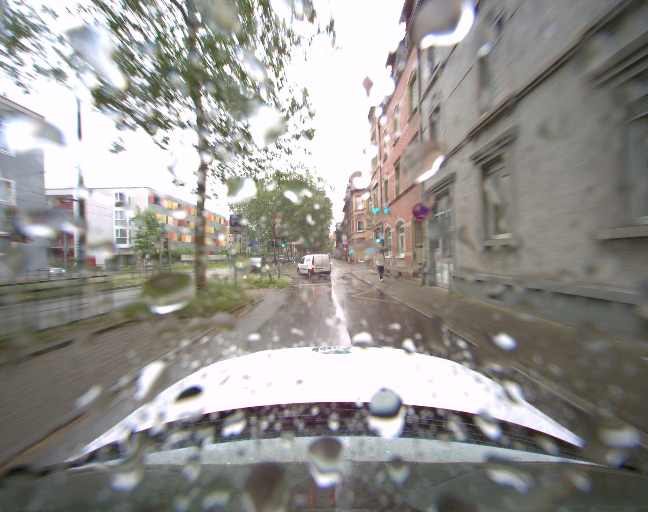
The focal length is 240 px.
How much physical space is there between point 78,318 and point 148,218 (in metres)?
35.9

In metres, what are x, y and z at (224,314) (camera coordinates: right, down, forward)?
(-2.69, 1.54, 6.24)

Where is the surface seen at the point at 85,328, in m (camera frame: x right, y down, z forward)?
(-4.61, 1.38, 4.60)

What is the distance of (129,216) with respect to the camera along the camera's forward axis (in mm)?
37198

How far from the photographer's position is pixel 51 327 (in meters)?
4.22

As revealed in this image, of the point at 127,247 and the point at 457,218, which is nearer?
the point at 457,218

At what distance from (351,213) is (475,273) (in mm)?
33455

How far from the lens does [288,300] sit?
8808mm

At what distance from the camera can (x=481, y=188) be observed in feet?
22.2

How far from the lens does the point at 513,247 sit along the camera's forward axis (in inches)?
221

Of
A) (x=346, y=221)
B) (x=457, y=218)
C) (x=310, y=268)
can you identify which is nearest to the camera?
(x=457, y=218)

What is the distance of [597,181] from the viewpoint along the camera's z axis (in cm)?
386

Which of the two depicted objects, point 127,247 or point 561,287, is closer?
point 561,287

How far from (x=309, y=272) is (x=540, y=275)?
15.6 meters

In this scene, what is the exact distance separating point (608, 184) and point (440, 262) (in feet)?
20.2

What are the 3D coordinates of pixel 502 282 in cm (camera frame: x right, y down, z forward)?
(422, 68, 588)

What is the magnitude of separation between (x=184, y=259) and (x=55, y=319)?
38.6 metres

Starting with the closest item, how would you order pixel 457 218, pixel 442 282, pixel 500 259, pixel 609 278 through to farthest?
pixel 609 278
pixel 500 259
pixel 457 218
pixel 442 282

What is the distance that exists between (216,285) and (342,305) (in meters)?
4.08

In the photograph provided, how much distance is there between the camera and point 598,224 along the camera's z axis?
385 centimetres

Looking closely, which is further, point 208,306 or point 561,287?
point 208,306

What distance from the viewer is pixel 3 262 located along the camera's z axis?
1722 cm

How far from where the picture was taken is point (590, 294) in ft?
12.7
